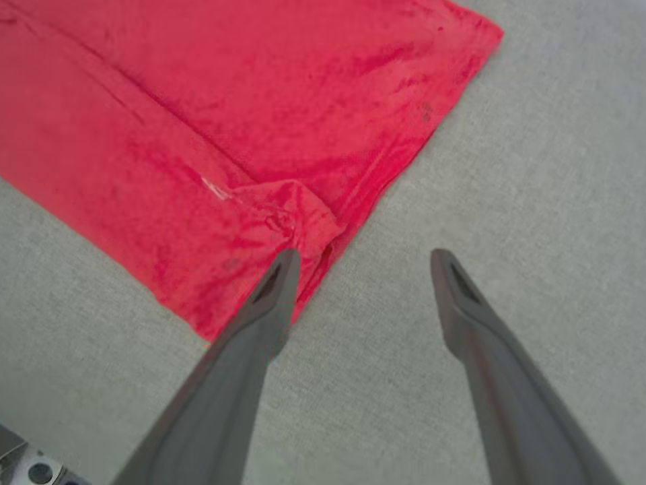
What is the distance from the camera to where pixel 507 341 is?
0.223 ft

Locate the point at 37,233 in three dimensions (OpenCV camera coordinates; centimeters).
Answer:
(-15.9, -0.5, 19.6)

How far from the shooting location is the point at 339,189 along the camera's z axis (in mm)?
189

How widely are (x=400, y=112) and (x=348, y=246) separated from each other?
0.085 metres

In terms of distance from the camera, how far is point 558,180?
0.639ft

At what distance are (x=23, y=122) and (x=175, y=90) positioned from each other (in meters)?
0.087

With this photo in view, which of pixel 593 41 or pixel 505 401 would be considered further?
pixel 593 41

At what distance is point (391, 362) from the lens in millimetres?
189

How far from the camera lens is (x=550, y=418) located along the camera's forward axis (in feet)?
0.175

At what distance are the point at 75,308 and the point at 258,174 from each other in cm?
12.7

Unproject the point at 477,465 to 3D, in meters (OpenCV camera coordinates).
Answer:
(0.093, 0.135, 0.189)

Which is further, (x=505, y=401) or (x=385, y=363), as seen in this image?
(x=385, y=363)

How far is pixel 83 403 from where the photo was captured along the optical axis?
0.202 meters

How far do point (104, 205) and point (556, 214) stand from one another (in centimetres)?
26.6

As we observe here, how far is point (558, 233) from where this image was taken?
19.3 cm

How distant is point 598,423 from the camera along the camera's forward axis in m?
0.189

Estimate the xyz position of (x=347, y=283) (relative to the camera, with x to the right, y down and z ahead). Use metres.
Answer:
(0.014, 0.023, 0.189)

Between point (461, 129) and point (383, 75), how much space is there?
0.058m

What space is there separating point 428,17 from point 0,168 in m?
0.267

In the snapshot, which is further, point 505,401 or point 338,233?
point 338,233

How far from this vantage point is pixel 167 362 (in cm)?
19.4
